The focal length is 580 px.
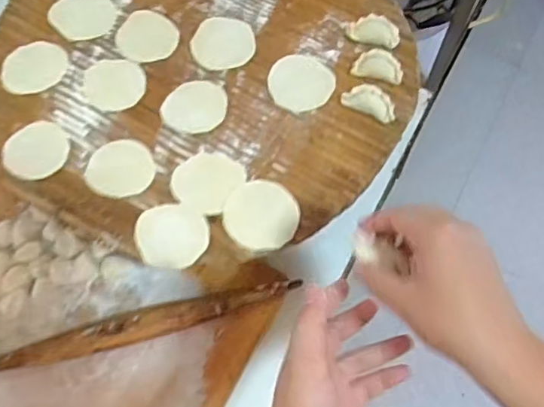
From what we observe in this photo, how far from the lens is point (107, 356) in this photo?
0.606m

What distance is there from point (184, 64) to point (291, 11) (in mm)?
140

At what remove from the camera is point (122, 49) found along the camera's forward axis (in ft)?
2.097

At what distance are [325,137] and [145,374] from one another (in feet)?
0.990

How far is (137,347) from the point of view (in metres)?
0.607

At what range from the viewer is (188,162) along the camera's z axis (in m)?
0.581

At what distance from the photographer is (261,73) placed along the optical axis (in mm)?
630

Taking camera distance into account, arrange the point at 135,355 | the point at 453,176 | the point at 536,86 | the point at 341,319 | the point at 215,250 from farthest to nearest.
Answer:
1. the point at 536,86
2. the point at 453,176
3. the point at 135,355
4. the point at 215,250
5. the point at 341,319

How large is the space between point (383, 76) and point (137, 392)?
0.413m

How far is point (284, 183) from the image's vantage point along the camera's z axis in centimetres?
57.9

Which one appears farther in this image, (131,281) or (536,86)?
(536,86)

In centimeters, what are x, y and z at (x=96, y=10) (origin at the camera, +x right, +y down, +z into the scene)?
(-19.6, -21.7, 65.7)

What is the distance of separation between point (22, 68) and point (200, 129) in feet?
0.666

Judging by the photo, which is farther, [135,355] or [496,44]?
[496,44]

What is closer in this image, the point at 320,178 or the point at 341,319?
the point at 341,319

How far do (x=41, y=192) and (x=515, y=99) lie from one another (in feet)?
4.899

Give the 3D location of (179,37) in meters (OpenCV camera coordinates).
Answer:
(-0.102, -0.184, 0.646)

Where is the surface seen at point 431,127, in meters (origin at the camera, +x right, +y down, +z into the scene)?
(0.436, -0.208, 1.569)

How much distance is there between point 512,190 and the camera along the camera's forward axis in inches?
59.88

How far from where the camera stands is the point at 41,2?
665 mm

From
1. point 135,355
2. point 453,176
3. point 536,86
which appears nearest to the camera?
point 135,355

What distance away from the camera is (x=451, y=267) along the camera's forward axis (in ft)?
1.102

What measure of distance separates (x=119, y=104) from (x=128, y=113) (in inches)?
0.59
